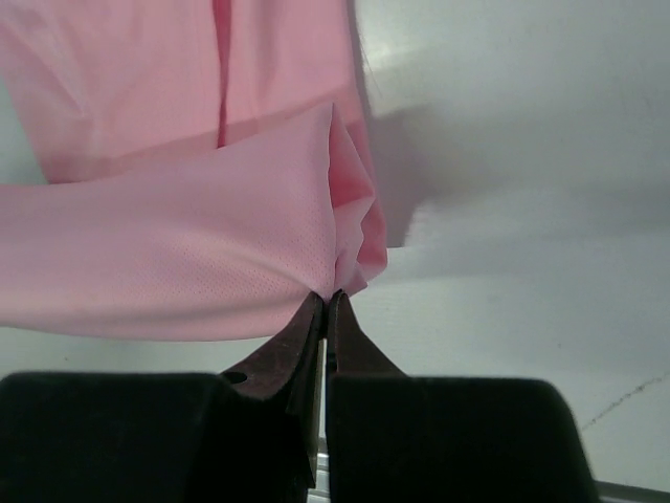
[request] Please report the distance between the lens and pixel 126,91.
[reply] about 24.8 cm
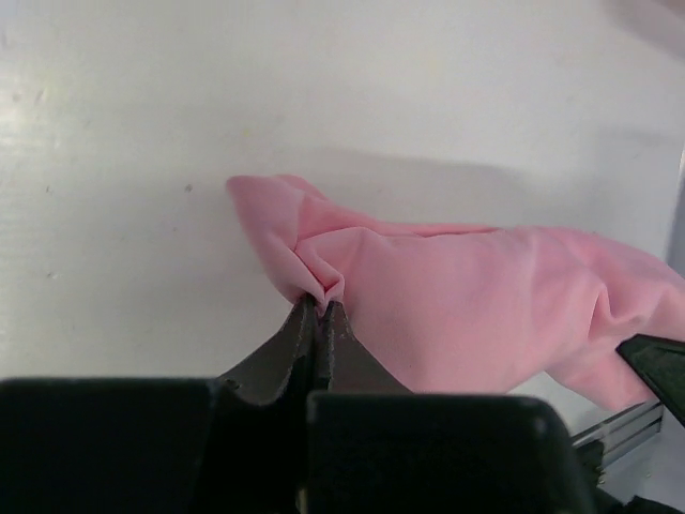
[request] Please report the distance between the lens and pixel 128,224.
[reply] about 20.7 cm
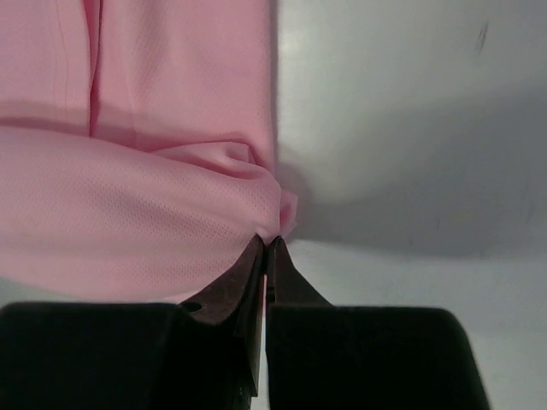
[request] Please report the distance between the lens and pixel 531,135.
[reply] about 11.2 cm
